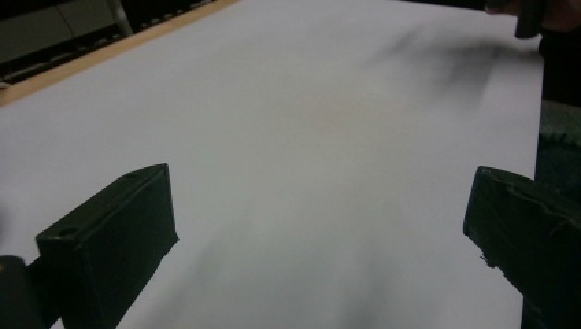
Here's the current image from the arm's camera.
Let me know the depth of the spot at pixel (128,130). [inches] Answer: 11.6
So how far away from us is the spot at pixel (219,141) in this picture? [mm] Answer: 276
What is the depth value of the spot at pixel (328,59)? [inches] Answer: 15.2
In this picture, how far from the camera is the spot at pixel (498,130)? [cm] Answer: 27.2
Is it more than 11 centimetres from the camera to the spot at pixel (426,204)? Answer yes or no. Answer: yes
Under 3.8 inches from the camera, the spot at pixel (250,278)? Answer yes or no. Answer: no
